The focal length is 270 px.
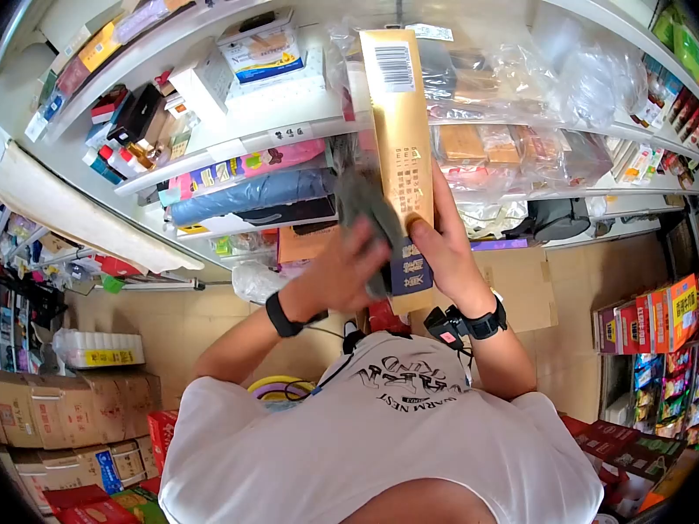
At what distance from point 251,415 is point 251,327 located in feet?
0.393

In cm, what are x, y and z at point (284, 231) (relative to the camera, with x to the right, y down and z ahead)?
(-23.6, -10.9, 94.6)

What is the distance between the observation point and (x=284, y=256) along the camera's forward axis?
95.0cm

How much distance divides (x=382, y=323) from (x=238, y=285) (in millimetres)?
643

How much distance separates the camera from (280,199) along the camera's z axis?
2.003 feet

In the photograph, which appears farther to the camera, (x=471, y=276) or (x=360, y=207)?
(x=471, y=276)

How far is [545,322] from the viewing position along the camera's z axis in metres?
0.894

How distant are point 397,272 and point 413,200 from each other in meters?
0.072

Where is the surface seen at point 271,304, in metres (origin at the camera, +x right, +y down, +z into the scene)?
(-0.105, 0.058, 0.351)

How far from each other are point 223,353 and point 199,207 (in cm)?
44.8

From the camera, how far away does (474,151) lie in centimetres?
48.9

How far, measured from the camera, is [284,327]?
0.343 metres

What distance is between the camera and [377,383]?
322mm

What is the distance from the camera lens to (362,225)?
8.59 inches

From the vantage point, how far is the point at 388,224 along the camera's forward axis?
0.673ft

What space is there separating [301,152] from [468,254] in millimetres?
449

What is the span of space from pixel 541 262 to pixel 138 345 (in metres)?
2.703

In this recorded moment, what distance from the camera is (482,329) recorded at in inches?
11.38

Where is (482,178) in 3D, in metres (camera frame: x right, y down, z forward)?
(0.356, -0.217, 0.627)
